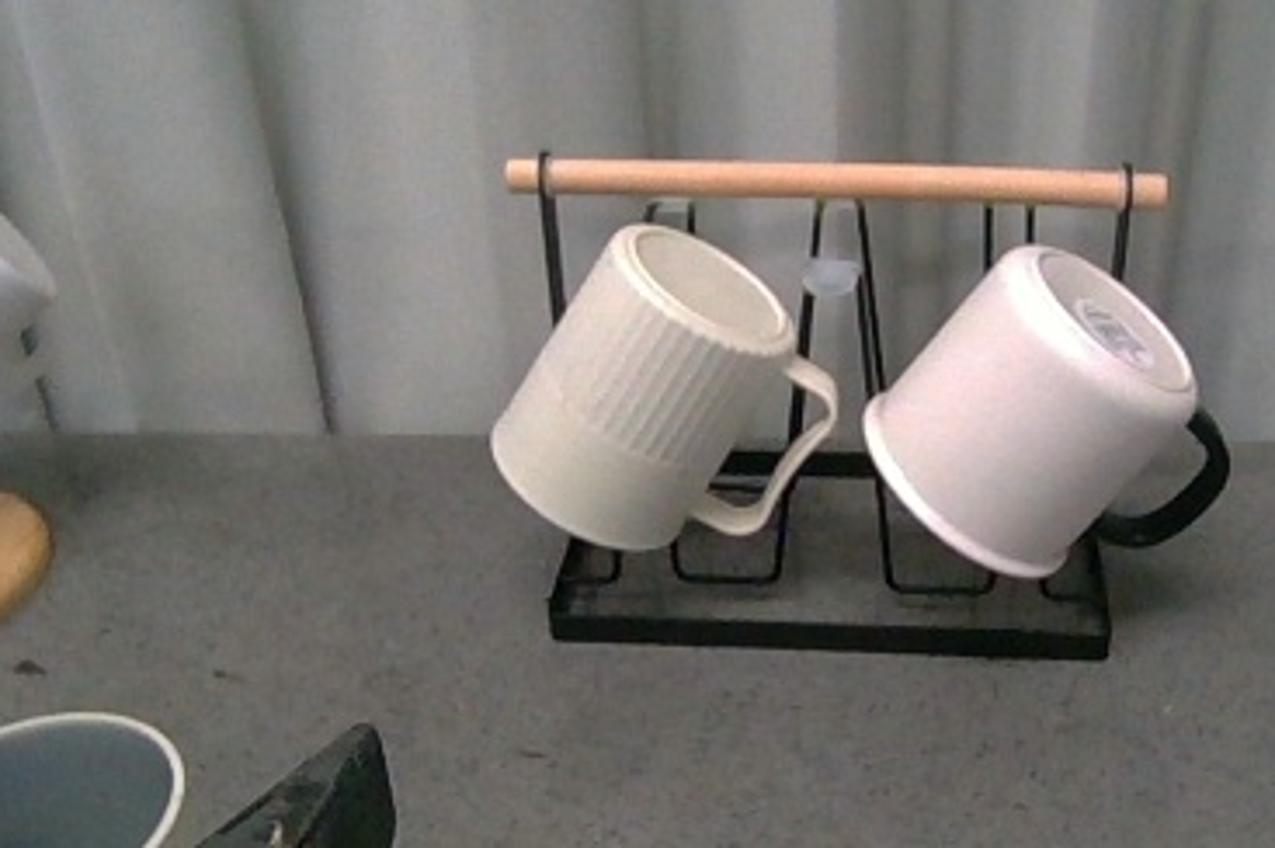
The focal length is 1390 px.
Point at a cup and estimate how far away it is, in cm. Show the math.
Position in the image: (627, 415)
Edges: (588, 542), (756, 278)
Span in pixels = √((756 − 588)² + (542 − 278)²) = 313 px
Actual span ≈ 11.6 cm
Distance from the camera = focal length × actual span / span in pixels = 1390 × 11.6 / 313 = 51.5 cm
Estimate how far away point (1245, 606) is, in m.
0.583
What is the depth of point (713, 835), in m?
0.470
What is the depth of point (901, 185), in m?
0.530
